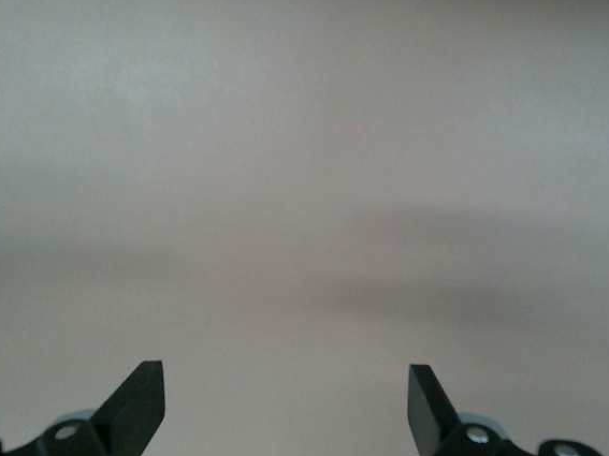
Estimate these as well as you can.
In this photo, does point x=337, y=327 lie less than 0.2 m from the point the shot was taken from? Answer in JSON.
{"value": false}
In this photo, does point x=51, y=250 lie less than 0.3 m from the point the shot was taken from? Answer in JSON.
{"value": false}
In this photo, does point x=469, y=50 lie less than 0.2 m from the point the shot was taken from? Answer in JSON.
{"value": false}
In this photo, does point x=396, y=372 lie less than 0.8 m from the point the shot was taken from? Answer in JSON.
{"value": true}
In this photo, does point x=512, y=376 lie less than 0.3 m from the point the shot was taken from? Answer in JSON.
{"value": false}
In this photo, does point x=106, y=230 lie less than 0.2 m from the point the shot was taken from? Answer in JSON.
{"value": false}
